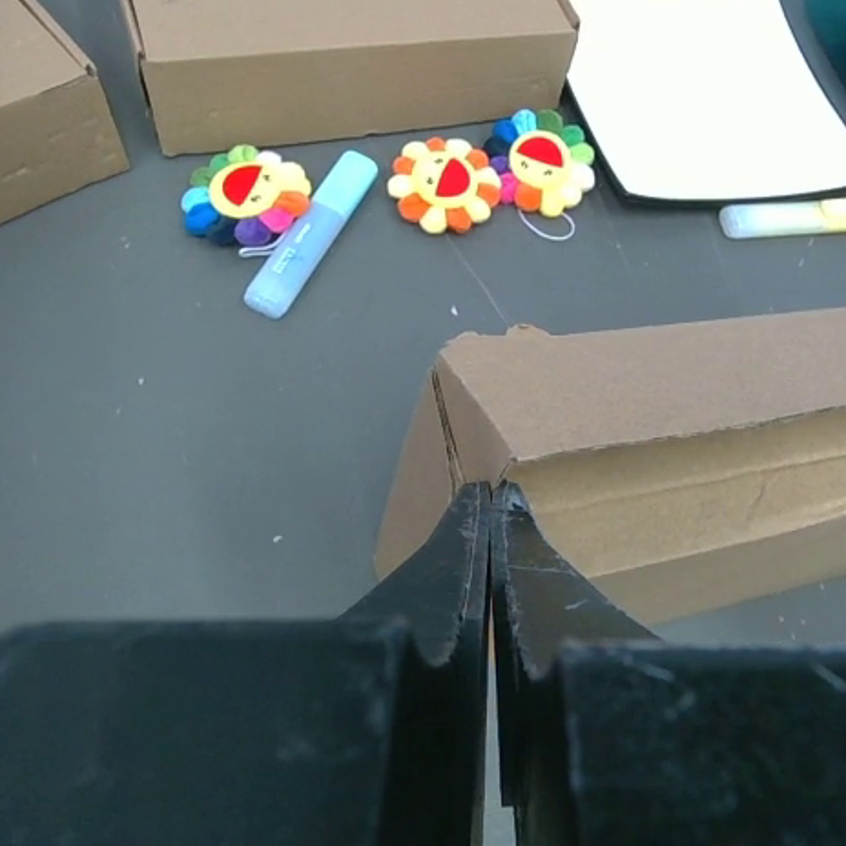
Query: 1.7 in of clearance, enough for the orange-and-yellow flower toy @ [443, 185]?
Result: no
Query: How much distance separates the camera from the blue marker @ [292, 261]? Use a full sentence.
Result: Measured from the camera, the blue marker @ [292, 261] is 38.3 cm away.
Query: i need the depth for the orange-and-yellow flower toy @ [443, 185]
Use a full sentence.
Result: Seen from the camera, the orange-and-yellow flower toy @ [443, 185] lies at a depth of 42.1 cm.
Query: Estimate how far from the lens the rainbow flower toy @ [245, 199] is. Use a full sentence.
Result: The rainbow flower toy @ [245, 199] has a depth from the camera of 38.9 cm.
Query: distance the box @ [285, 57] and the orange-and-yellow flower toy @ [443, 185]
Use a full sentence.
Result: Measured point to point, the box @ [285, 57] and the orange-and-yellow flower toy @ [443, 185] are 10.9 cm apart.
